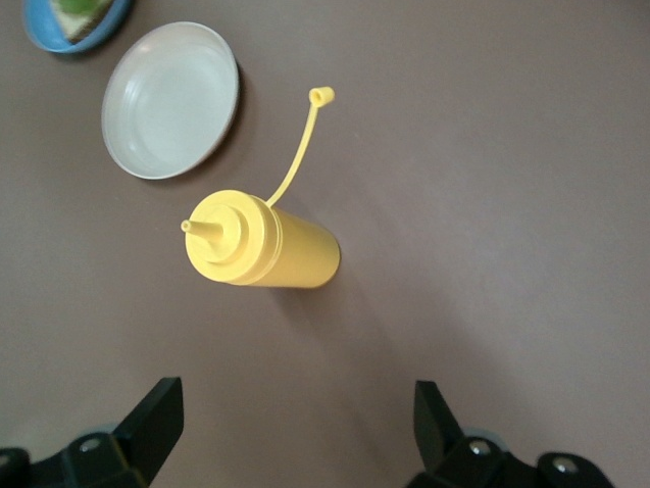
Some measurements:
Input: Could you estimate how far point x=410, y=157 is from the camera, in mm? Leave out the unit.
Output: 390
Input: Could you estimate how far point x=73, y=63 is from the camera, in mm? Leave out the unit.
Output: 577
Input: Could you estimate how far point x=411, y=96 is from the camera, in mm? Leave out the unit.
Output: 398
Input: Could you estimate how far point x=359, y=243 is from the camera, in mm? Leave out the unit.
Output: 396
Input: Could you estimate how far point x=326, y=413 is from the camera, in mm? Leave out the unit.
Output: 385
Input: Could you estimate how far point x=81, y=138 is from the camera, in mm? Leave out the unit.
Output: 551
